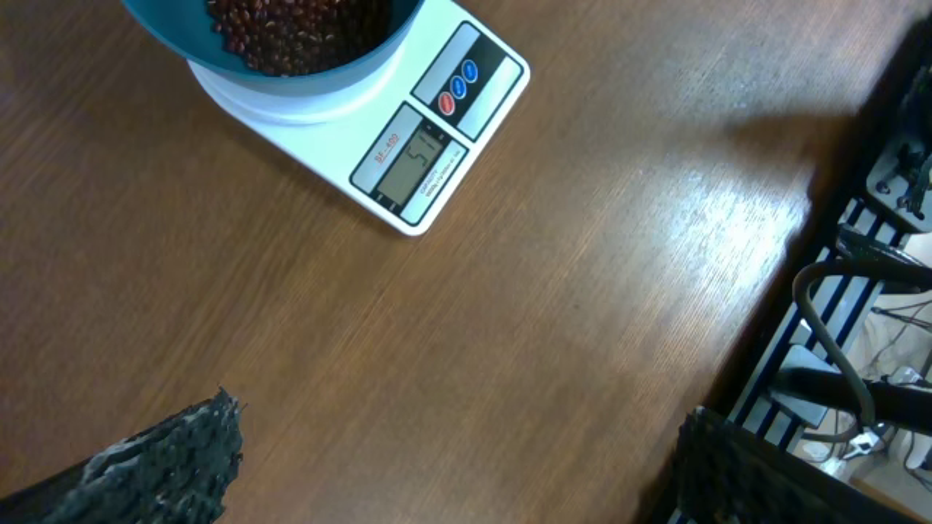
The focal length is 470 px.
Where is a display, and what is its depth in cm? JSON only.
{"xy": [399, 182], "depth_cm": 32.1}
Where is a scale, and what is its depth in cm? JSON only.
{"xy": [389, 136], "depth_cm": 31.8}
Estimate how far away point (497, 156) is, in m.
0.351
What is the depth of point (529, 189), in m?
0.353
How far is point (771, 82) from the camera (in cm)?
38.6
